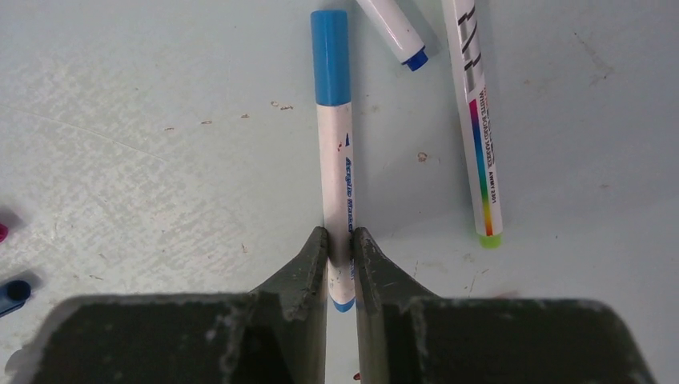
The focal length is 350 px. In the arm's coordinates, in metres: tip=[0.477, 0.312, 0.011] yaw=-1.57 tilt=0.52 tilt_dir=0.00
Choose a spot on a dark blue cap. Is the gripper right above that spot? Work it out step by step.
Dark blue cap: pixel (328, 20)
Spot straight below the gripper: (340, 231)
Offset right in the picture ≈ -0.003 m
Offset up in the picture ≈ 0.082 m
Picture right, in the arm's axes = (cos(yaw), sin(yaw)) = (cos(-1.57), sin(-1.57)) = (0.001, -1.000)
Picture up, in the arm's axes = (-sin(yaw), cos(yaw)) = (1.000, 0.001)
Move = offset right × picture right + offset up × picture up = -0.003 × (0.001, -1.000) + 0.082 × (1.000, 0.001) = (0.082, 0.003) m
Target = tip + move = (0.477, 0.312) + (0.082, 0.003) = (0.559, 0.315) m
Length of the move = √(0.082² + 0.003²) = 0.082 m
Lined up (within 0.02 m)? 0.082 ≥ 0.02, so no
